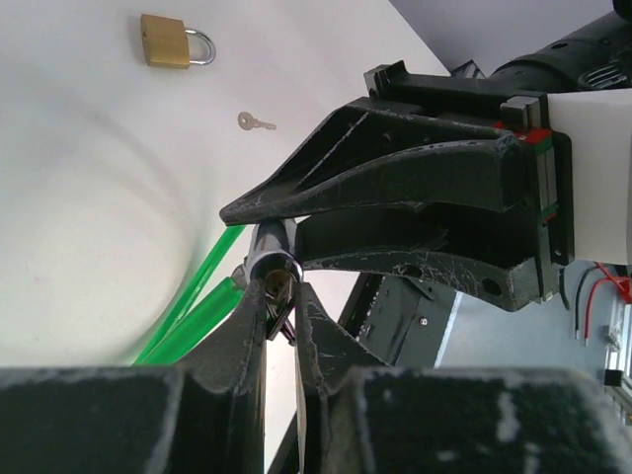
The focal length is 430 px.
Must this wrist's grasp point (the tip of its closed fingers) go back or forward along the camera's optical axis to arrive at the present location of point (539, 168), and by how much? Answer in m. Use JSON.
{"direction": "back", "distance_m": 0.021}

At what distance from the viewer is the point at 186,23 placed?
0.42 meters

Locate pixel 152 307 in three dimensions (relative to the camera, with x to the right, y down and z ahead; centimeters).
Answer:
(-14.0, 6.0, 35.3)

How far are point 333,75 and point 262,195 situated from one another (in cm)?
38.9

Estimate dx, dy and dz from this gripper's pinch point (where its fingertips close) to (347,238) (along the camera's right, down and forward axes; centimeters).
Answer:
(2.5, -1.8, 3.7)

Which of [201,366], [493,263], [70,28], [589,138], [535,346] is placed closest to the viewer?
[201,366]

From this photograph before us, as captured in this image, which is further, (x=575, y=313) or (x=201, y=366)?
(x=575, y=313)

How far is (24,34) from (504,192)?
1.286ft

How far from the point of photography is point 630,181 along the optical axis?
120 mm

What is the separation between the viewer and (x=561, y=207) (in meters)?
0.14

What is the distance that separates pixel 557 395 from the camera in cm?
3.5

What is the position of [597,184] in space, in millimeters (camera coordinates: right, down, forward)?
(83, -16, 130)

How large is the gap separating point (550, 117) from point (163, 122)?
1.120ft

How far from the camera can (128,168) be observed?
1.189 feet

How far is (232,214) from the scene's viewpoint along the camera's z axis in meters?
0.18

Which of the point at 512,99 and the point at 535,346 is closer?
the point at 512,99

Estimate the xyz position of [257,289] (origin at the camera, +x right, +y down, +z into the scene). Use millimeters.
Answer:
(-18, 16, 131)

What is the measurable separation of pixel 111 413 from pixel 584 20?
764 millimetres

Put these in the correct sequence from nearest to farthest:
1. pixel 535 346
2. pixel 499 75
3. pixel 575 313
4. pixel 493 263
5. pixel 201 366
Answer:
pixel 201 366, pixel 493 263, pixel 499 75, pixel 535 346, pixel 575 313

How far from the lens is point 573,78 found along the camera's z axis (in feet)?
0.53

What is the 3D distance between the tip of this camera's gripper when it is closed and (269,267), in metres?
0.01

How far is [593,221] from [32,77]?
1.292 feet

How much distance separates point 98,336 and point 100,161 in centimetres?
14.6

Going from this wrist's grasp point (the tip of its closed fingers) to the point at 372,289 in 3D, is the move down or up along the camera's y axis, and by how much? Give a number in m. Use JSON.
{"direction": "down", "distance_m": 0.043}

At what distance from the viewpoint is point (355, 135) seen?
18.2cm

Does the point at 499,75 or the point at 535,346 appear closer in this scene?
the point at 499,75

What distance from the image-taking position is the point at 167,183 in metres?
0.38
